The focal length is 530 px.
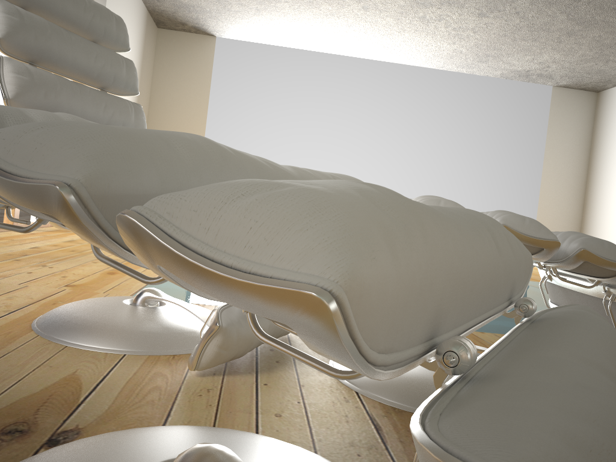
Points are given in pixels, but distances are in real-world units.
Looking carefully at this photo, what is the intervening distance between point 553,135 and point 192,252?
790cm

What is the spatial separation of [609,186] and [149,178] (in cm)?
765

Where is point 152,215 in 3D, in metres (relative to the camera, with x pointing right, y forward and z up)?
(-0.07, 0.25, 0.00)

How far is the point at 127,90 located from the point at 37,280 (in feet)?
2.59

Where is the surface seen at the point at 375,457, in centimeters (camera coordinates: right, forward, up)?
(11, 84, -38)

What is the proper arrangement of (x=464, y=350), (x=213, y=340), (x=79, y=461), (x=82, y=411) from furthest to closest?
(x=213, y=340), (x=82, y=411), (x=79, y=461), (x=464, y=350)

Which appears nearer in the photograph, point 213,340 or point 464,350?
point 464,350

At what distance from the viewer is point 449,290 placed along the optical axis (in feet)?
1.09

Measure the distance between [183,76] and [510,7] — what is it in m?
3.93

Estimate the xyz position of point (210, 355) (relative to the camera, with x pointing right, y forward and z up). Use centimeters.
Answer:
(-20, 111, -29)

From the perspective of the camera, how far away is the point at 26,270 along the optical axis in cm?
216

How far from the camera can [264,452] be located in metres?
0.69

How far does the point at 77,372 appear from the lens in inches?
41.8

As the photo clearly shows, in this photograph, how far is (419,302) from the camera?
282 mm

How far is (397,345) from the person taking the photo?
0.26 meters

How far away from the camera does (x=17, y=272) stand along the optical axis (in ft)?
6.84

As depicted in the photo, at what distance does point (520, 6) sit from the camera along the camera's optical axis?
486 cm

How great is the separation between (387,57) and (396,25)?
1.16 m

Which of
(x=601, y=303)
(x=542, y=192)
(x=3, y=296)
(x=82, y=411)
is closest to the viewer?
(x=82, y=411)

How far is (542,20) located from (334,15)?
205cm

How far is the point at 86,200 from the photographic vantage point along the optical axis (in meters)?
0.28

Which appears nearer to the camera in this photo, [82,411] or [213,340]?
[82,411]
